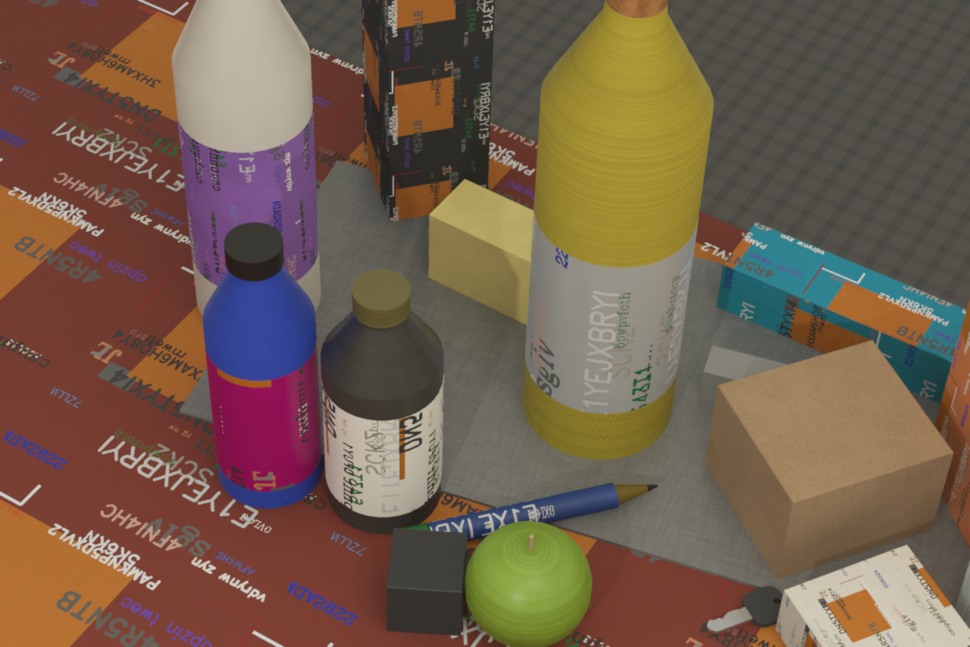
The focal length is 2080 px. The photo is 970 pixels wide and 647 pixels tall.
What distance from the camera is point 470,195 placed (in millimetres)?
1267

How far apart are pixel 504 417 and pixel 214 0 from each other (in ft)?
0.973

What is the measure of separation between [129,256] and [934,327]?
19.48 inches

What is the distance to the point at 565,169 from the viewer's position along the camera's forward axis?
41.31 inches

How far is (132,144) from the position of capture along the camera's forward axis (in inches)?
54.10

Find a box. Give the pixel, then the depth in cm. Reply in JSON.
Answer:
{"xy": [826, 458], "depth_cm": 110.9}

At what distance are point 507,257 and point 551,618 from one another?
10.09 inches

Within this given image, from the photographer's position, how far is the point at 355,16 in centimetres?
281.4

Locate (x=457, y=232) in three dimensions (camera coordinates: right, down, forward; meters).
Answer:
(-0.017, -0.054, 1.249)

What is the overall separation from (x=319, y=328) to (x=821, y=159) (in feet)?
4.887

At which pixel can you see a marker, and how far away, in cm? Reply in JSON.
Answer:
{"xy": [540, 510], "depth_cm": 114.9}

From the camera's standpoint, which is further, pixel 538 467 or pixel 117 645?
pixel 538 467

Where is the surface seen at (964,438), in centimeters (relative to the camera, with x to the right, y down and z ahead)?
(26.2, 6.3, 113.7)

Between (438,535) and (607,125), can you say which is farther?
(438,535)

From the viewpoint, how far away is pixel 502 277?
1.251m

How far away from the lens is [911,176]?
2.619m

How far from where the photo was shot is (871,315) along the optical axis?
122.6 cm

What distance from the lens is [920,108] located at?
271.1 cm
